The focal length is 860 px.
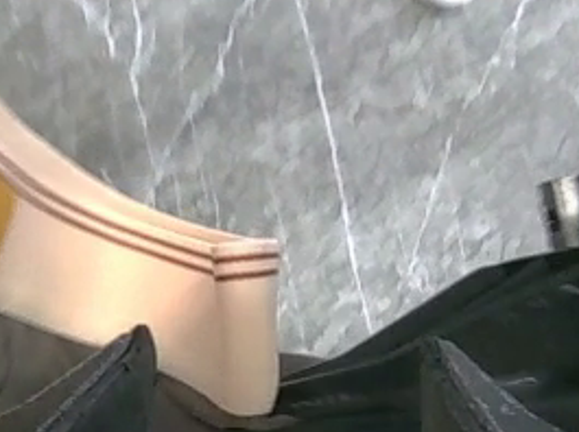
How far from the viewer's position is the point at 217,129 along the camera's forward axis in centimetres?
44.6

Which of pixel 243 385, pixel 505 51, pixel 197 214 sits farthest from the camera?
pixel 505 51

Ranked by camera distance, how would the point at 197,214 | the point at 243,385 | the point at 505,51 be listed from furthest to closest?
the point at 505,51, the point at 197,214, the point at 243,385

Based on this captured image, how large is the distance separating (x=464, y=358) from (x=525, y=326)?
2.9 cm

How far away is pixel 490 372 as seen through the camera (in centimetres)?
15.8

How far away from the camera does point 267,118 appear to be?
18.18 inches

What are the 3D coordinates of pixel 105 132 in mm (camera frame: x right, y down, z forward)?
(-88, -40, 419)

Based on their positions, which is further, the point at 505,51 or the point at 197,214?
the point at 505,51

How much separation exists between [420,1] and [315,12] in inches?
3.09

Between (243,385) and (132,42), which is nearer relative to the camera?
(243,385)

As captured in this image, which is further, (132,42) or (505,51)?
(505,51)

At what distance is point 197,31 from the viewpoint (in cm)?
45.7

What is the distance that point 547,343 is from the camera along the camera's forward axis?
150 mm

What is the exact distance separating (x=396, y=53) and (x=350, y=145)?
0.073 m

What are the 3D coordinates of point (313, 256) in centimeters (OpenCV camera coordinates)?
(1.3, 2.2, 45.2)

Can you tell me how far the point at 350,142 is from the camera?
481 millimetres

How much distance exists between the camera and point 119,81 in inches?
16.89

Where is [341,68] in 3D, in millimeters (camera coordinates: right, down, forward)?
(30, -84, 493)

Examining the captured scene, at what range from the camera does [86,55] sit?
16.73 inches

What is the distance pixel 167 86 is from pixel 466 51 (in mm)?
204

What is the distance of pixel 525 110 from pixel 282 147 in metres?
0.182

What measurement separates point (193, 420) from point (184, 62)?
0.288m

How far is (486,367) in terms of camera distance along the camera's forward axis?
0.159 metres
